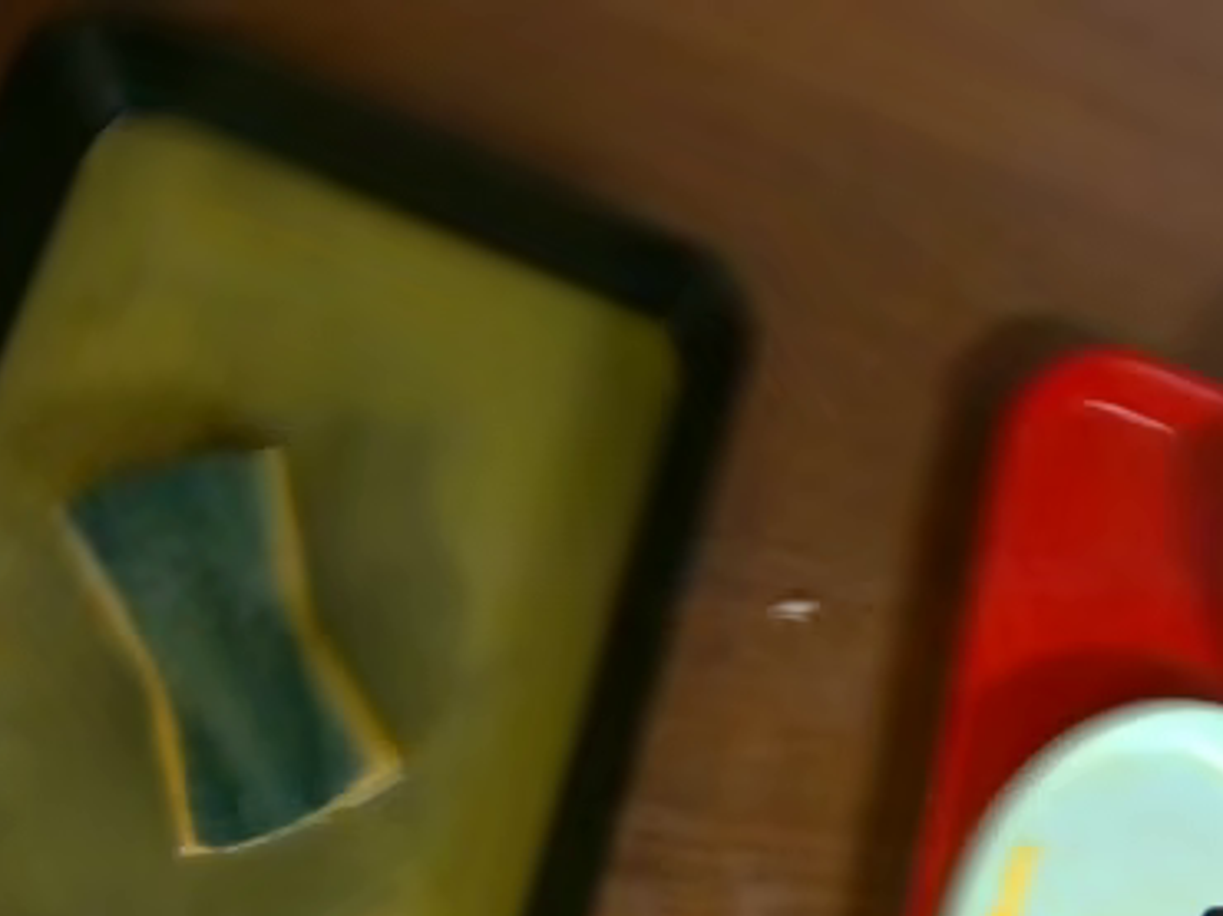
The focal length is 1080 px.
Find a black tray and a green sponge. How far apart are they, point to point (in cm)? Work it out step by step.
Black tray: at (107, 67), depth ~ 26.5 cm
Green sponge: at (276, 749), depth ~ 25.2 cm
Offset across the image ~ 17.4 cm
Depth offset = 26.5 - 25.2 = 1.3 cm
Straight-line distance = sqrt(offset across the image**2 + depth offset**2) = sqrt(17.4**2 + 1.3**2) = 17.4 cm
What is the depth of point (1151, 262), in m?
0.386
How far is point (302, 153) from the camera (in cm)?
29.0
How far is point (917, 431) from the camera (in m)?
0.350
